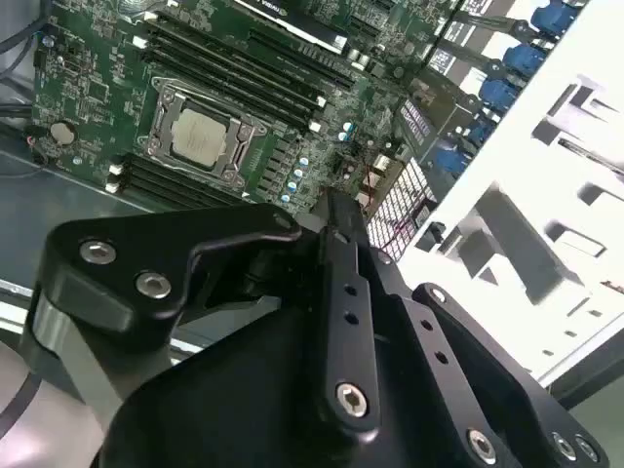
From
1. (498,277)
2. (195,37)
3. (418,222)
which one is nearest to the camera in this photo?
(418,222)

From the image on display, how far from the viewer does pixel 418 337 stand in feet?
0.289

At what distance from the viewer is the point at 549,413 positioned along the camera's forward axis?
8.7cm

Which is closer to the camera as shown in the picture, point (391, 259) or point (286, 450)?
point (286, 450)

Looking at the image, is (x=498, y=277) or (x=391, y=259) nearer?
(x=391, y=259)

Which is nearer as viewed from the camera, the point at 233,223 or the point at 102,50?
the point at 233,223

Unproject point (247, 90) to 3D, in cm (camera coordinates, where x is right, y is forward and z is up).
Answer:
(-5.3, 32.0, 11.7)

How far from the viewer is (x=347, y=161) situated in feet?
1.148

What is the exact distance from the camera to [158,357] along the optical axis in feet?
0.243

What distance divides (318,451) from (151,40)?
0.324 m

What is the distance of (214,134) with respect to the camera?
1.099ft

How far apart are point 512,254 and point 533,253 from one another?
0.023 metres

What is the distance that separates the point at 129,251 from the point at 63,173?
0.353 m

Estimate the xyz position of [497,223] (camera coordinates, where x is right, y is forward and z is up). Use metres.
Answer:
(0.174, 0.357, 0.007)

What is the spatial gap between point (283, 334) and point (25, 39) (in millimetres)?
362

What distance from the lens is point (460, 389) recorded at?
7.7cm

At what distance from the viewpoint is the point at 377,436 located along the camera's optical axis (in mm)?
68

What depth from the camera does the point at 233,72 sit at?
313 millimetres

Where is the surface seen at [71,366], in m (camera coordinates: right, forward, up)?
(-0.046, 0.074, -0.026)

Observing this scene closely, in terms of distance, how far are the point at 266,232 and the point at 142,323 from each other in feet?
0.151

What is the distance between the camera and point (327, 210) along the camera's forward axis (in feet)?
0.501

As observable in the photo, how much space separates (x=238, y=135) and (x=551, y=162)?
0.288 meters

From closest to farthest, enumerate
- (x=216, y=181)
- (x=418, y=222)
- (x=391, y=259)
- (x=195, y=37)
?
(x=391, y=259)
(x=418, y=222)
(x=195, y=37)
(x=216, y=181)
